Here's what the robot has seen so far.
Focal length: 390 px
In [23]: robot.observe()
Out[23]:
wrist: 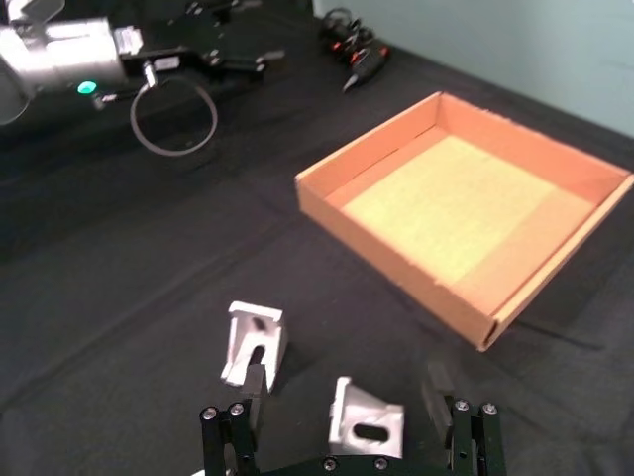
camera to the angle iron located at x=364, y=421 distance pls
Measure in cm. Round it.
Roughly 24 cm
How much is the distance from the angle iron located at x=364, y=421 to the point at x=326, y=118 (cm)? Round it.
Roughly 35 cm
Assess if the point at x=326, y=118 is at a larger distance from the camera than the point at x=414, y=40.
No
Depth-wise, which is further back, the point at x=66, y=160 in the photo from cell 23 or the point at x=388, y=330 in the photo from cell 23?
The point at x=66, y=160 in the photo from cell 23
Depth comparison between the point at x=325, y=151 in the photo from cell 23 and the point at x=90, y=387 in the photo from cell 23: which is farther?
The point at x=325, y=151 in the photo from cell 23
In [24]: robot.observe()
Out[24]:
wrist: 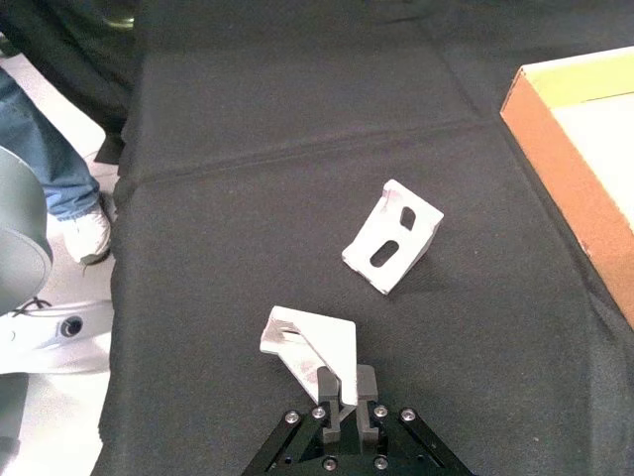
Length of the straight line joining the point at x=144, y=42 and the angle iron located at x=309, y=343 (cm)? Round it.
Roughly 32 cm
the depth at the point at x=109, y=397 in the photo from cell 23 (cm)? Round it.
Roughly 26 cm
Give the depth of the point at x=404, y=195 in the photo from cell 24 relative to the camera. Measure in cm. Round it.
Roughly 21 cm
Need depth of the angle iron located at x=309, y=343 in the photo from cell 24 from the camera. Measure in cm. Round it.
Roughly 16 cm
